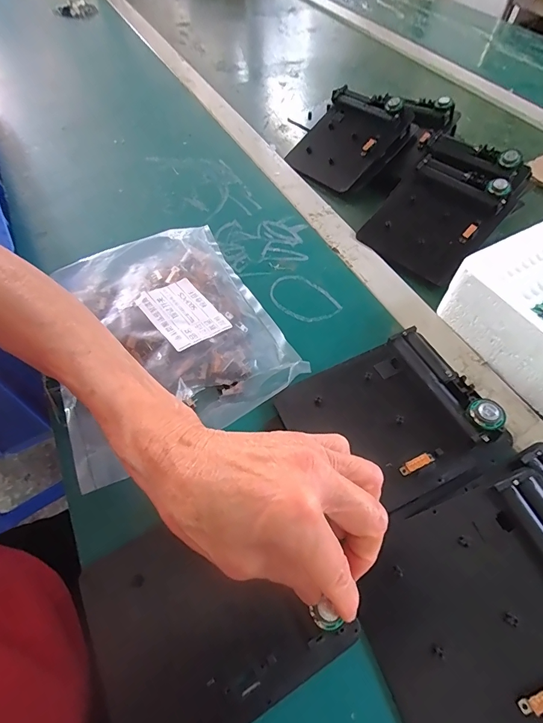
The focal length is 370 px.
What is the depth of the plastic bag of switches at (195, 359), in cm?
30.6
